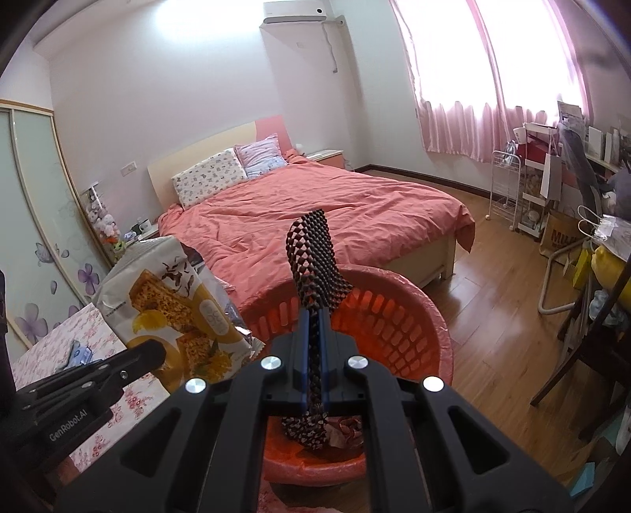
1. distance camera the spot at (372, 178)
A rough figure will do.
1.4 m
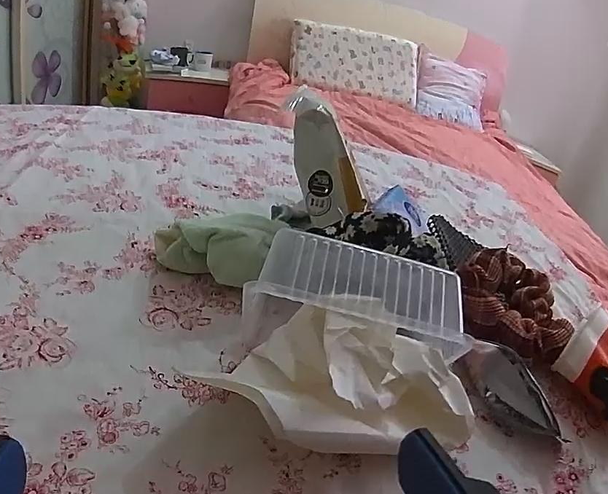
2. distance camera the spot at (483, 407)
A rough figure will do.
0.2 m
